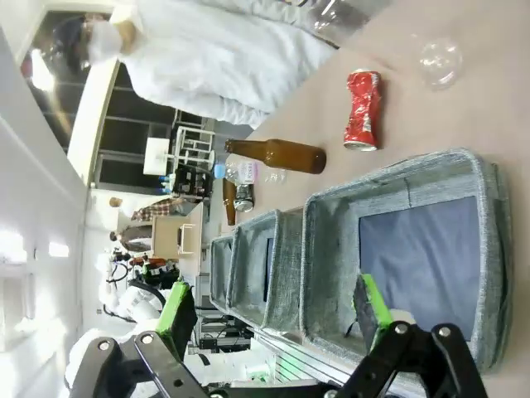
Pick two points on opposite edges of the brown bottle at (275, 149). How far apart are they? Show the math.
Real span ≈ 5.1 cm
Edge pixels: (273, 167), (277, 139)
Span in pixels = sqrt((277 - 273)^2 + (167 - 139)^2) = 28 px
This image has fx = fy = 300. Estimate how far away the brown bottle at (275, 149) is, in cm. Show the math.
Distance = focal length * real span / span in pixels = 300 * 5.1 / 28 = 54.6 cm
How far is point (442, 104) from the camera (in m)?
0.32
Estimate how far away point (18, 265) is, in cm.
216.6
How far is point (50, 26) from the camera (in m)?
3.08
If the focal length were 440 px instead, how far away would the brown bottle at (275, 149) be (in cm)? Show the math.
Distance = focal length * real span / span in pixels = 440 * 5.1 / 28 = 80.1 cm
